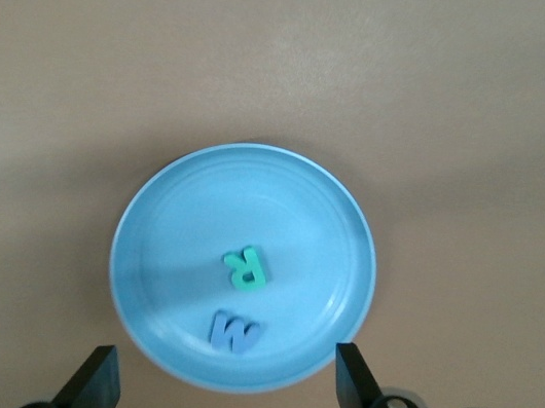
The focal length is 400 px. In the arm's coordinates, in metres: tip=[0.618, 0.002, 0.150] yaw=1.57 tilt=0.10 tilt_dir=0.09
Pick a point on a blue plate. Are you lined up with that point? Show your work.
Blue plate: pixel (170, 236)
Where the gripper would land: (236, 241)
Error right in the image ≈ -0.051 m
Error up in the image ≈ 0.005 m
Image right, in the arm's axes = (cos(yaw), sin(yaw)) = (cos(1.57), sin(1.57)) = (0.001, 1.000)
Image up, in the arm's axes = (-sin(yaw), cos(yaw)) = (-1.000, 0.001)
Move = error right × image right + error up × image up = -0.051 × (0.001, 1.000) + 0.005 × (-1.000, 0.001) = (-0.005, -0.051) m
Target = tip + move = (0.618, 0.002) + (-0.005, -0.051) = (0.613, -0.049) m
Length of the move = √((-0.005)² + (-0.051)²) = 0.051 m
Lined up (within 0.02 m)? 0.051 ≥ 0.02, so no
